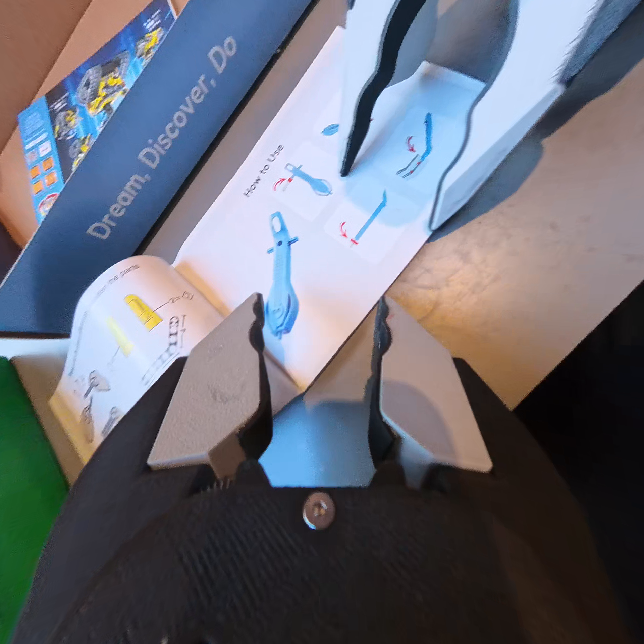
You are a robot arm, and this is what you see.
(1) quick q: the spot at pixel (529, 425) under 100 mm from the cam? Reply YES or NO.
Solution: NO.
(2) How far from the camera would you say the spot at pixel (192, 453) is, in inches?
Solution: Roughly 2.5 in from the viewpoint.
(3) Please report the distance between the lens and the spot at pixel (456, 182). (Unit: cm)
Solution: About 12.0 cm.
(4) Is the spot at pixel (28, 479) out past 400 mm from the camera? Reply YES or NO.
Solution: NO.
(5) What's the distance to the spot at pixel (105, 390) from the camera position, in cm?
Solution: The spot at pixel (105, 390) sits about 16.5 cm away.
